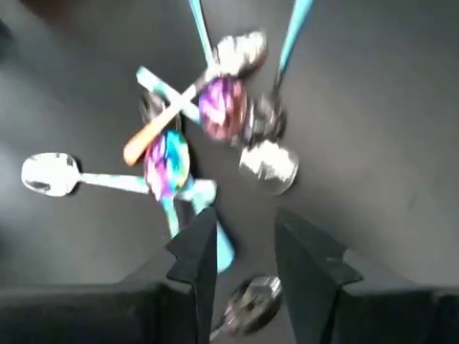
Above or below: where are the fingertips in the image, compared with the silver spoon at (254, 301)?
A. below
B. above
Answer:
B. above
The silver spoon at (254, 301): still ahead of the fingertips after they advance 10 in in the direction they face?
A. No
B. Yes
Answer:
A. No
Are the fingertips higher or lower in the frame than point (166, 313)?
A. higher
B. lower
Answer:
A. higher
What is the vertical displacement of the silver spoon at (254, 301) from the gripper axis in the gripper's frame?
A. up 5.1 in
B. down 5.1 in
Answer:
B. down 5.1 in
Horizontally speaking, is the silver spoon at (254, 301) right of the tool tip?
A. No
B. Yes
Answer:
B. Yes
